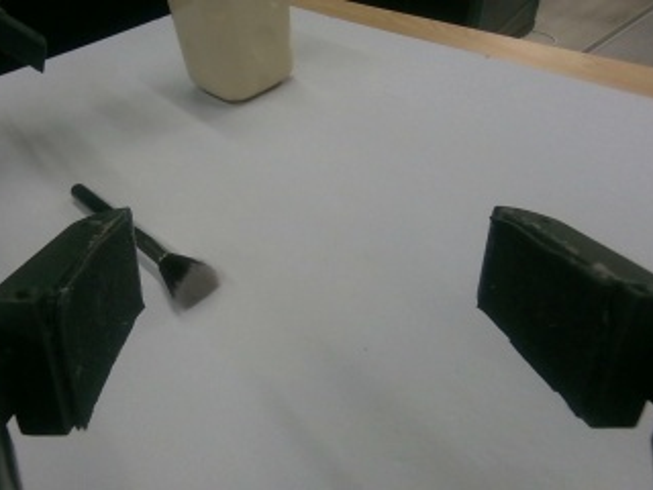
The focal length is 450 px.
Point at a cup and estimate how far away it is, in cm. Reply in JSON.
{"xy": [235, 41], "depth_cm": 35.4}
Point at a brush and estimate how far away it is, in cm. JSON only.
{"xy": [154, 252], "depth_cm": 25.4}
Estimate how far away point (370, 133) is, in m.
0.335
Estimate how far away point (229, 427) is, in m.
0.185
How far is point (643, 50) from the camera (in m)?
1.734
